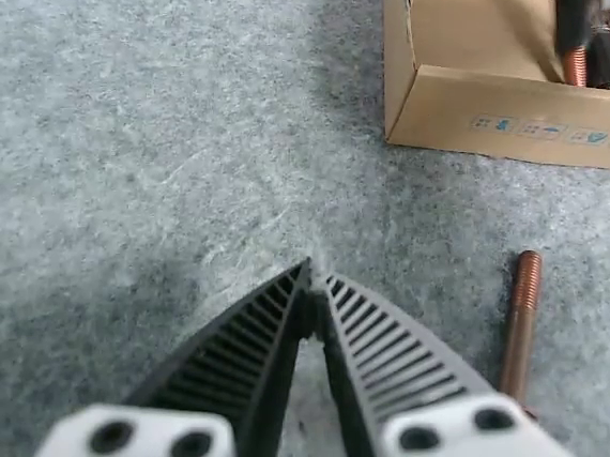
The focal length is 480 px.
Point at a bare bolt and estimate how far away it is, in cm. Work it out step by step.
Position in the image: (520, 318)
Endpoints: (507, 325), (534, 328)
Size in the image = sqrt((534 - 507)^2 + (328 - 325)^2) = 27 px
Actual size ≈ 1.0 cm
Depth = focal length * actual size / size in the image = 480 * 1.0 / 27 = 17.8 cm
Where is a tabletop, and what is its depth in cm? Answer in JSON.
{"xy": [162, 103], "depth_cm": 22.2}
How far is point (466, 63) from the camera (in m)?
0.261
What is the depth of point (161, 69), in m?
0.231
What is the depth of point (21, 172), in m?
0.196
